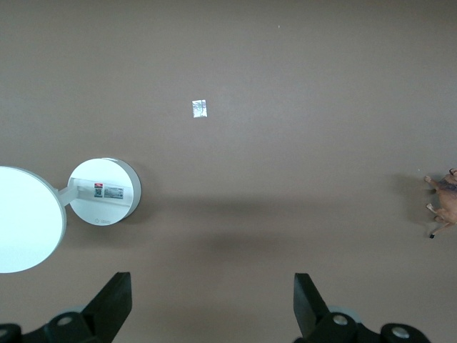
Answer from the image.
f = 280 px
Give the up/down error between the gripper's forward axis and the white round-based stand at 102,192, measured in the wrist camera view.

4 mm up.

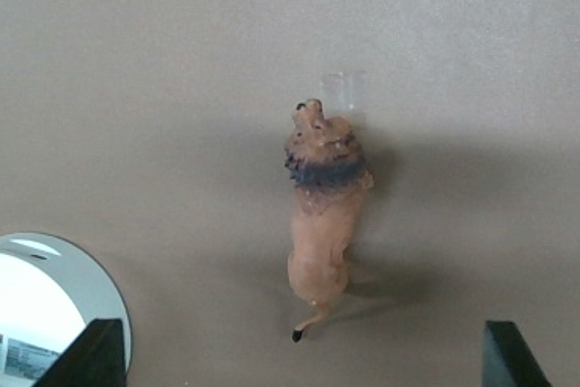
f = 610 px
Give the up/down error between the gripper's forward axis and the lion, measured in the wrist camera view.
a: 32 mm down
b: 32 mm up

b

